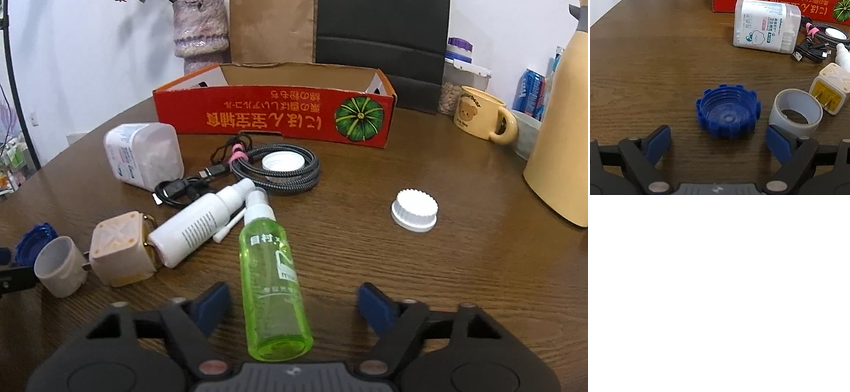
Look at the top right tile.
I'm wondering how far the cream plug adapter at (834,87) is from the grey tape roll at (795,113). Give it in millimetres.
roughly 47 mm
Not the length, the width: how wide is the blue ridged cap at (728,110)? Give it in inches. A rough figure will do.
roughly 2 in
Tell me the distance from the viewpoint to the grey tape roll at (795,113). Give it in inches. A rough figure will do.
roughly 7 in
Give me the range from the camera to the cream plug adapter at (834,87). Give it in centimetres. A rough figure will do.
roughly 17 cm
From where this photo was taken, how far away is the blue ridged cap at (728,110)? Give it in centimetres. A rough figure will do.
roughly 17 cm
